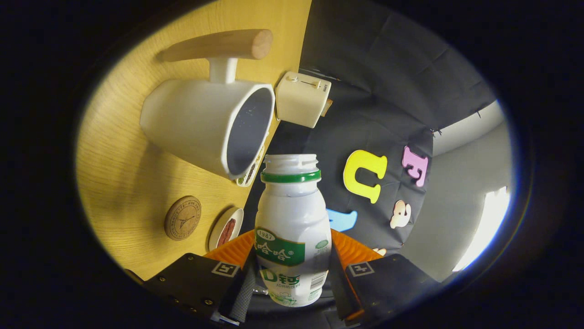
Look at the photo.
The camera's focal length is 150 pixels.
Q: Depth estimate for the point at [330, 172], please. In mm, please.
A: 732 mm
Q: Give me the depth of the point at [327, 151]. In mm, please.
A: 732 mm
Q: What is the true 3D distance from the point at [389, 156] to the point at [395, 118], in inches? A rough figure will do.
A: 12 in
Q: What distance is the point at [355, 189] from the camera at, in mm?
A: 740 mm
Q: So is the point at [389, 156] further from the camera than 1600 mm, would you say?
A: Nope
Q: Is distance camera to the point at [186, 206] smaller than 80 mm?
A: Nope
